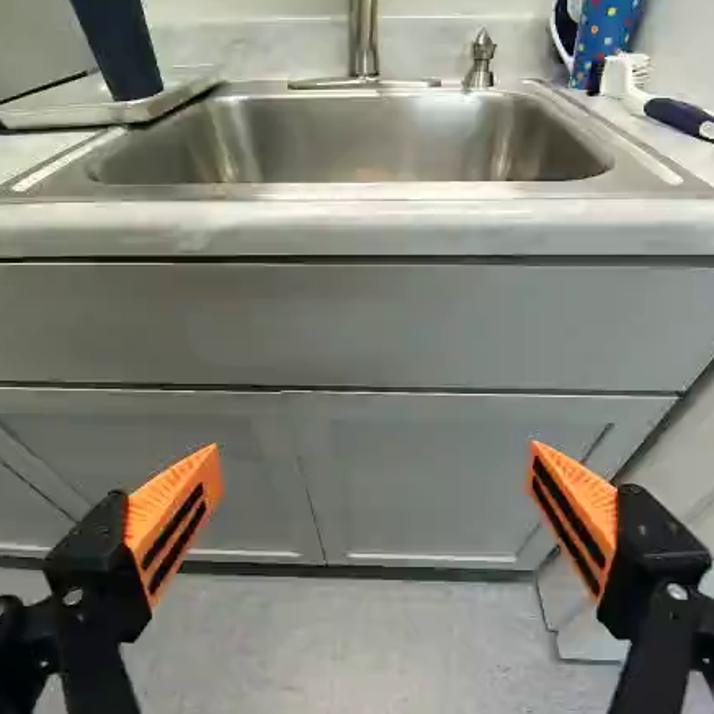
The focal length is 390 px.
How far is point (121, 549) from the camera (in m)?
0.111
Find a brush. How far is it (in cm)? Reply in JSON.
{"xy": [685, 118], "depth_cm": 42.5}
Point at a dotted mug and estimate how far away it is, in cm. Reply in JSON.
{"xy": [613, 22], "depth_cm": 55.1}
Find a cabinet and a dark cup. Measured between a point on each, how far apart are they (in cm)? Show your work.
Cabinet: at (273, 327), depth ≈ 37.9 cm
Dark cup: at (108, 25), depth ≈ 46.9 cm
Offset across the image ≈ 44.6 cm
Depth offset = 46.9 - 37.9 = 9.0 cm
Straight-line distance = sqrt(offset across the image^2 + depth offset^2) = sqrt(44.6^2 + 9.0^2) = 45.5 cm
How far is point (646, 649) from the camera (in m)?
0.090
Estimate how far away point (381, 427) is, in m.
0.491
